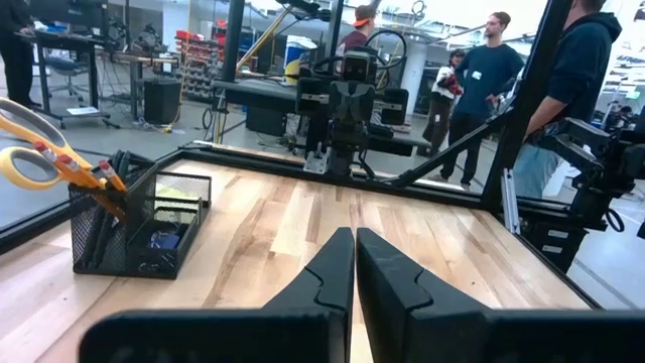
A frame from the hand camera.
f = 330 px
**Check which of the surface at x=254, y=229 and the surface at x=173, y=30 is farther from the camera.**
Of the surface at x=254, y=229 and the surface at x=173, y=30, the one sitting further away is the surface at x=173, y=30.

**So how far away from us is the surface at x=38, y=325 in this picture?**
The camera sees the surface at x=38, y=325 at a depth of 267 millimetres.

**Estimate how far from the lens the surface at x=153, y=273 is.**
The surface at x=153, y=273 is at a depth of 344 millimetres.

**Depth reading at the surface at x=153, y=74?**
The distance from the camera to the surface at x=153, y=74 is 3339 millimetres.

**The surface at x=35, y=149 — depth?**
The range from the camera to the surface at x=35, y=149 is 281 millimetres.

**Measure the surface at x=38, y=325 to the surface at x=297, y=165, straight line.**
A straight line from the surface at x=38, y=325 to the surface at x=297, y=165 would be 471 millimetres long.

